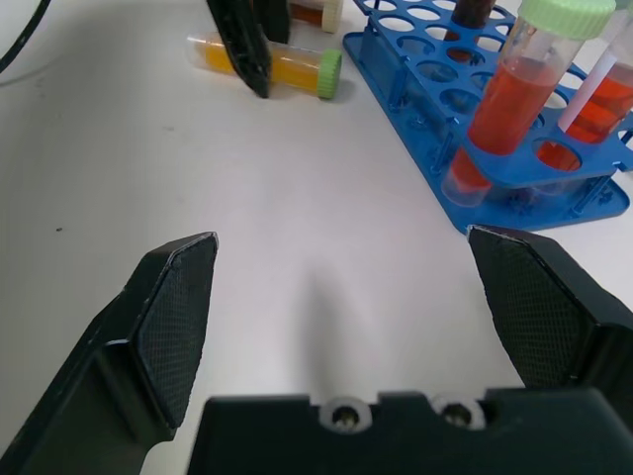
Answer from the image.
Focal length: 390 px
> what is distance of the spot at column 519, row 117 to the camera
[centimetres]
Judging by eye, the spot at column 519, row 117 is 19.0 centimeters from the camera.
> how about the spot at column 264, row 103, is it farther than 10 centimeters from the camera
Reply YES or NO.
YES.
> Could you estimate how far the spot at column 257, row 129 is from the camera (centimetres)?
The camera is separated from the spot at column 257, row 129 by 26.1 centimeters.
